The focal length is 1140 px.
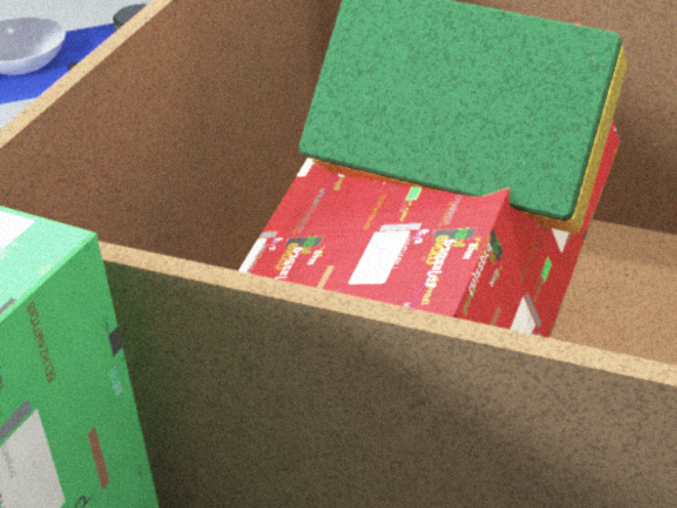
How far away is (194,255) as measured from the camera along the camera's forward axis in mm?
512

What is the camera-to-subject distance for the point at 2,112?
216.1cm

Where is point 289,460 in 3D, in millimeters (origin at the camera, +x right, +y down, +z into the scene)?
(-15, 62, 340)

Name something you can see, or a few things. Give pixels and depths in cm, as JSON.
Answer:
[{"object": "sponge", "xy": [465, 101], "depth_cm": 39.1}]

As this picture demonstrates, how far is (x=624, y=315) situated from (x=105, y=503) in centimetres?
30.3

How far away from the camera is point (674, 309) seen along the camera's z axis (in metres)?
0.542

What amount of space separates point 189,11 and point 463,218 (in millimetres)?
159

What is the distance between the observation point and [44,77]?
1847 mm

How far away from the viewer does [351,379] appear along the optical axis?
0.309 meters

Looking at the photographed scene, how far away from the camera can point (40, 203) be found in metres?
0.395

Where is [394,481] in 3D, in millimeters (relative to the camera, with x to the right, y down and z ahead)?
(16, 65, 327)

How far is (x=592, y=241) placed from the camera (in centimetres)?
58.8

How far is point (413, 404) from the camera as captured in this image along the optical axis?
1.001 feet
